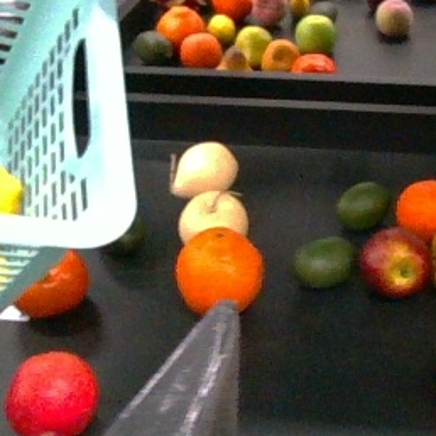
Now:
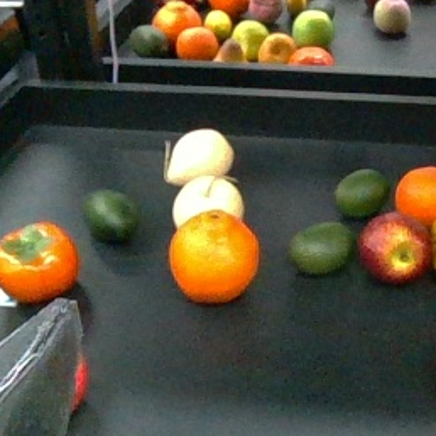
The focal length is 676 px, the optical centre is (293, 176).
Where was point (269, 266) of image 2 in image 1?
[273, 280]
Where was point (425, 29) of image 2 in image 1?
[427, 32]
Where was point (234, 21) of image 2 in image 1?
[237, 25]
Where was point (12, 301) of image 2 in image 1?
[25, 316]
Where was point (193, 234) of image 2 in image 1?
[199, 251]
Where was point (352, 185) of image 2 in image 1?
[354, 198]
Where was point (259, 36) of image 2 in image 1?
[262, 42]
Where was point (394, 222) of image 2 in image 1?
[395, 238]
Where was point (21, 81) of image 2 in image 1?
hidden
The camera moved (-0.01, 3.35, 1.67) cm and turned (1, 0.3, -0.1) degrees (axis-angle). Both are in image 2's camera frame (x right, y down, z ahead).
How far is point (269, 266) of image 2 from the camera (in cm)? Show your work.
Match in image 1: (273, 280)
Lens distortion: small
Without the rotation = (273, 280) rotated by (-1, -0.3, 0.1) degrees = (269, 292)
Parallax in y = 292 − 266 = 26 px
Pixels from centre = 292 − 176 = 116 px
Depth = (focal length × move down − pixels from centre × move ahead) / parallax = (676 × 3.35 − 116 × 1.67) / 26 = (2264.6 − 193.72) / 26 = 2070.88 / 26 = 79.6 cm
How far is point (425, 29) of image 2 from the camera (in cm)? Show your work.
Match in image 1: (427, 32)
Lens distortion: small
Without the rotation = (427, 32) rotated by (-1, -0.3, 0.1) degrees = (423, 45)
Parallax in y = 45 − 29 = 16 px
Pixels from centre = 45 − 176 = -131 px
Depth = (focal length × move down − pixels from centre × move ahead) / parallax = (676 × 3.35 − (-131) × 1.67) / 16 = (2264.6 − (-218.77)) / 16 = 2483.37 / 16 = 155.2 cm
